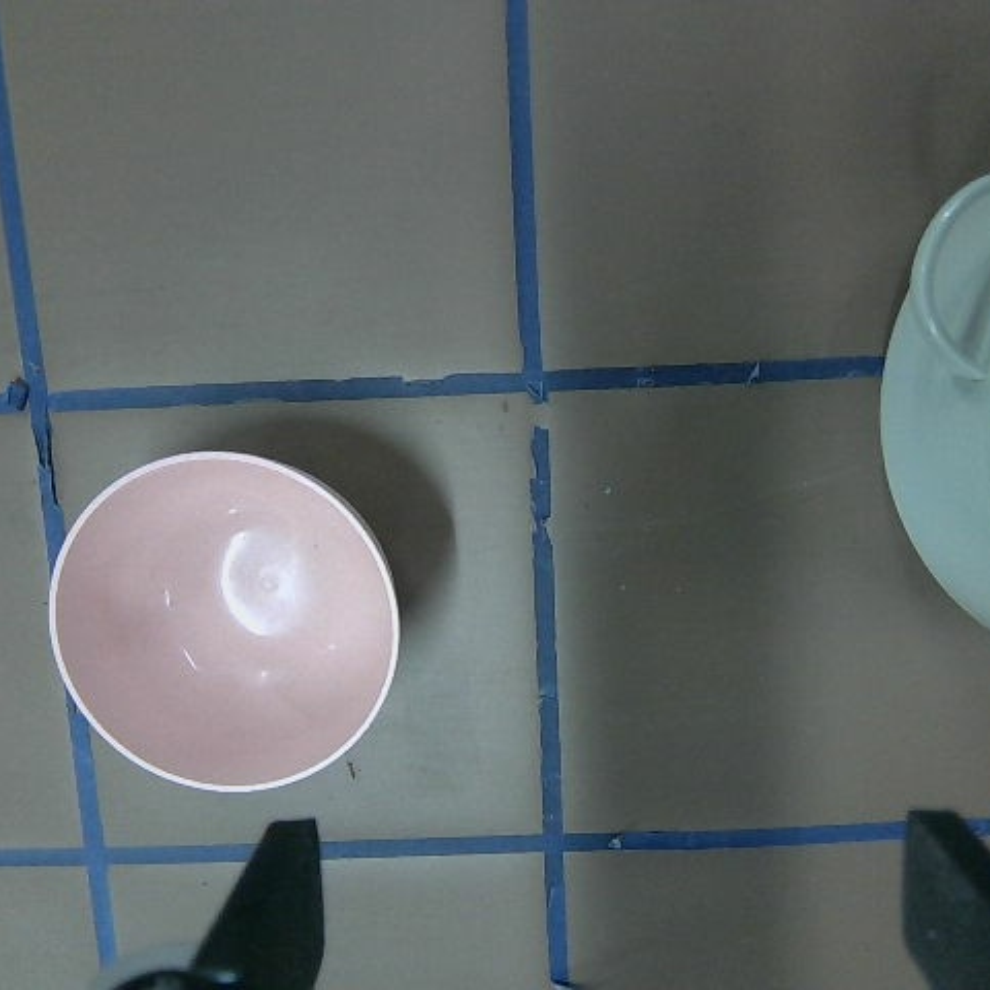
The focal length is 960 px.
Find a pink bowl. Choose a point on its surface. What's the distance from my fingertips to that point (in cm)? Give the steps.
Where the fingertips would meet: at (605, 841), depth ≈ 16.0 cm
Pink bowl: at (225, 603), depth ≈ 46.1 cm
Ahead = object depth - fingertip depth = 46.1 - 16.0 = 30.1 cm
Right of the fingertips ≈ -16.0 cm
Down from the fingertips ≈ -0.7 cm
Straight-line distance = √(ahead² + right² + down²) = √(30.1² + (-16.0)² + (-0.7)²) = 34.1 cm
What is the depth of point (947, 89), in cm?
42.9
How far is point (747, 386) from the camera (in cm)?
45.2
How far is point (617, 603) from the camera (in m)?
0.471
